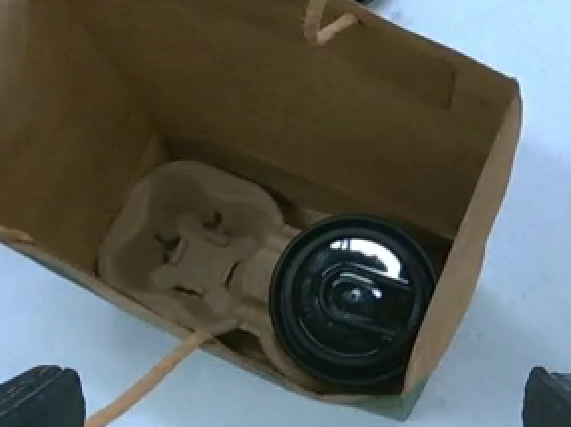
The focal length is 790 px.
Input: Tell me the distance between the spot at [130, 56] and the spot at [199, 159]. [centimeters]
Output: 13.3 cm
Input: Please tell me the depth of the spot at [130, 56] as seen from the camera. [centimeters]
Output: 38.8 cm
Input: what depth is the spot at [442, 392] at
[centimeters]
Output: 48.8 cm
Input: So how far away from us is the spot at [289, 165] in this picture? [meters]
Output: 0.472 m
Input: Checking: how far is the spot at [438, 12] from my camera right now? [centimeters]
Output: 57.1 cm
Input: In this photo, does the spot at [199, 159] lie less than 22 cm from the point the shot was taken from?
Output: No
